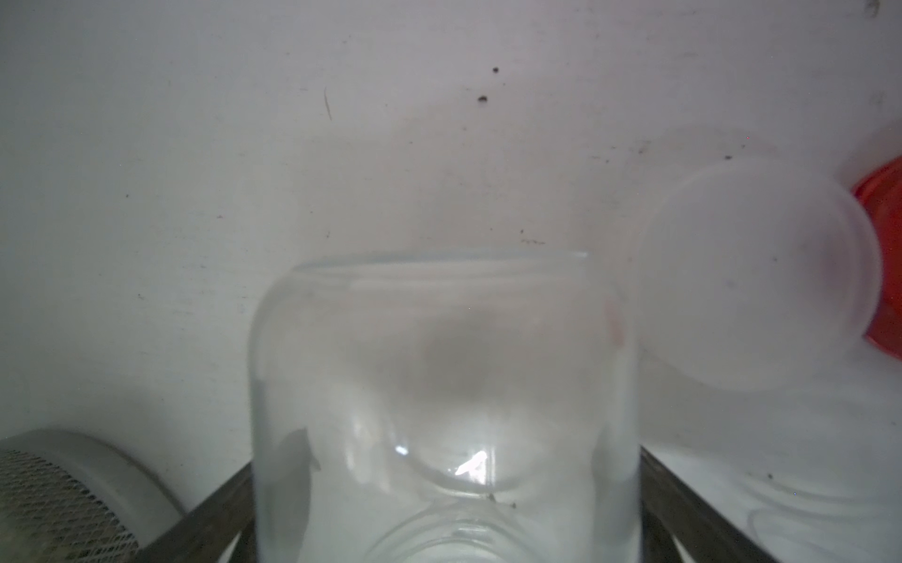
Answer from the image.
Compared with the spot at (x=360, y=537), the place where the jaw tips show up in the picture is higher.
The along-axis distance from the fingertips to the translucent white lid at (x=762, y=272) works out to 0.033m.
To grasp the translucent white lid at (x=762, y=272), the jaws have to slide right.
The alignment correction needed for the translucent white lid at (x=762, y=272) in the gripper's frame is 0.102m right and 0.043m up.
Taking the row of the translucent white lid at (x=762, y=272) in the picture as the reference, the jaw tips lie below it.
